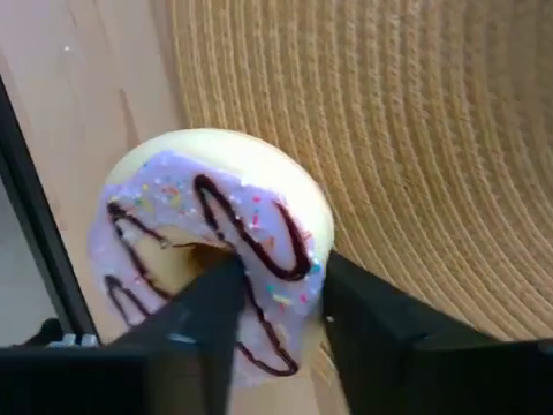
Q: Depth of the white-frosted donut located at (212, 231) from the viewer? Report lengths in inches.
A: The white-frosted donut located at (212, 231) sits 3.5 inches from the camera.
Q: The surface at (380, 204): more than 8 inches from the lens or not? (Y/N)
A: N
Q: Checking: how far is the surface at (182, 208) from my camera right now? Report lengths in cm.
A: The surface at (182, 208) has a depth from the camera of 9.1 centimetres.
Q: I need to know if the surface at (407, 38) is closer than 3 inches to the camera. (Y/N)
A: N
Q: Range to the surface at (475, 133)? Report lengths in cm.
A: From the lens, the surface at (475, 133) is about 12.7 centimetres away.
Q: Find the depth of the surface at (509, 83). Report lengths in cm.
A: The distance from the camera to the surface at (509, 83) is 11.7 centimetres.
